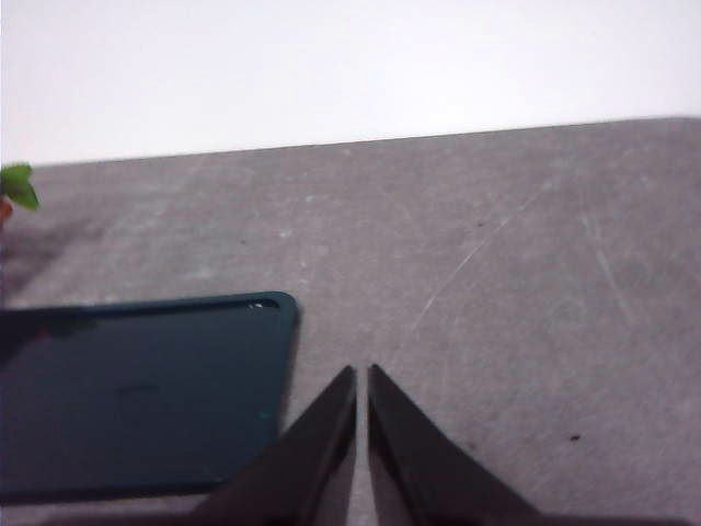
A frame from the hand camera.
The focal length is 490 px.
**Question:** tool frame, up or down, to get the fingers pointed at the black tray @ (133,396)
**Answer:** Move the gripper down.

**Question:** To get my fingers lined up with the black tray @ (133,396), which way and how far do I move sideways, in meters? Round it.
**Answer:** I'd say 0.14 meters left.

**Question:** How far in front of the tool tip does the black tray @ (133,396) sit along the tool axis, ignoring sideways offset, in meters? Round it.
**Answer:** That'd be 0.15 meters.

